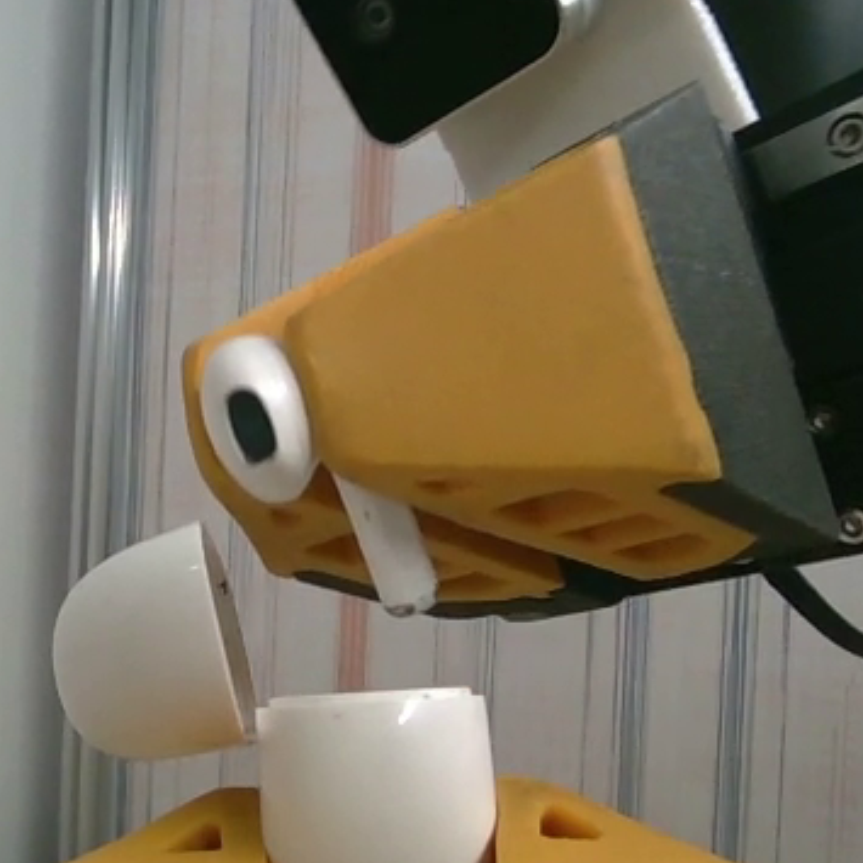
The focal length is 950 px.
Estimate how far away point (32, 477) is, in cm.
88.0
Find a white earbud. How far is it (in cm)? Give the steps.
Position in the image: (251, 399)
Opposite edges: (235, 338), (276, 501)
Span in the image = √((276 - 235)² + (501 - 338)²) = 168 px
Real span ≈ 1.6 cm
Distance from the camera = focal length · real span / span in the image = 950 · 1.6 / 168 = 9.0 cm
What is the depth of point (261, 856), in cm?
7.9
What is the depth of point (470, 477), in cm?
9.0
